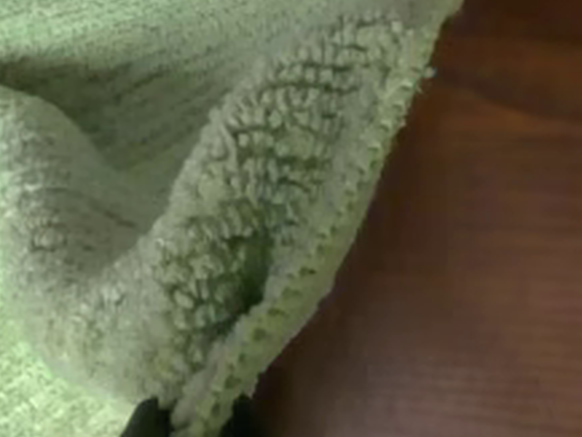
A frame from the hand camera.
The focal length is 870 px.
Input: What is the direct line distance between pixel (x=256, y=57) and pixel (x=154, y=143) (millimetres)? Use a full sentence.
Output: A straight line from pixel (x=256, y=57) to pixel (x=154, y=143) would be 38 millimetres long.
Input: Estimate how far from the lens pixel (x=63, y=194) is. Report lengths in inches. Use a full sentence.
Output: From the viewpoint of this photo, pixel (x=63, y=194) is 8.7 inches away.
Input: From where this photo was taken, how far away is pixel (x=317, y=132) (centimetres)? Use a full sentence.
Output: Pixel (x=317, y=132) is at a depth of 12.2 centimetres.
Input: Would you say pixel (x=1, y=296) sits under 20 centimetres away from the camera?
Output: Nope.
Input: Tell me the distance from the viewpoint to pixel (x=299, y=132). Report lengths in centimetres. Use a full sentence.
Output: Relative to the camera, pixel (x=299, y=132) sits at a depth of 12.2 centimetres.
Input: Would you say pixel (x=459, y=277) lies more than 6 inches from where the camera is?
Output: Yep.
